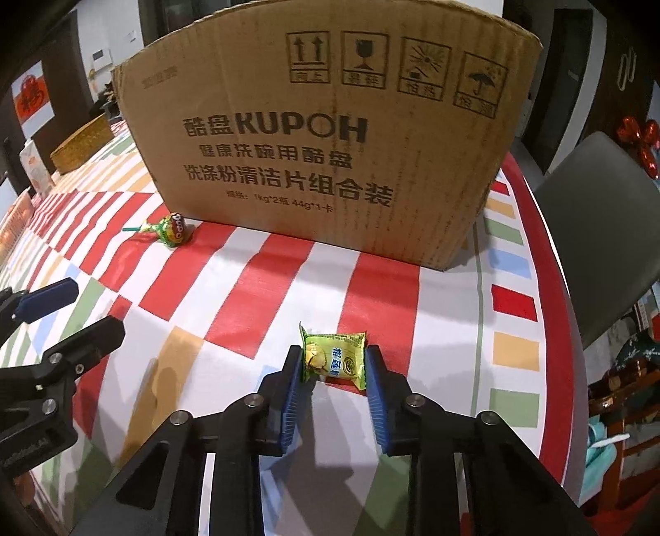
How far does the camera sit from the bench located at (413,313)? Answer in cm. No need to be exact.
Answer: 14
How far does the camera sit from the green snack packet located at (335,359)? Answer in cm. No need to be exact.
Answer: 12
How far does the camera sit from the surface at (414,120)? Answer in cm. No need to be exact.
Answer: 8
How far does the camera sit from the surface at (479,121)? Answer in cm. No need to be exact.
Answer: 7
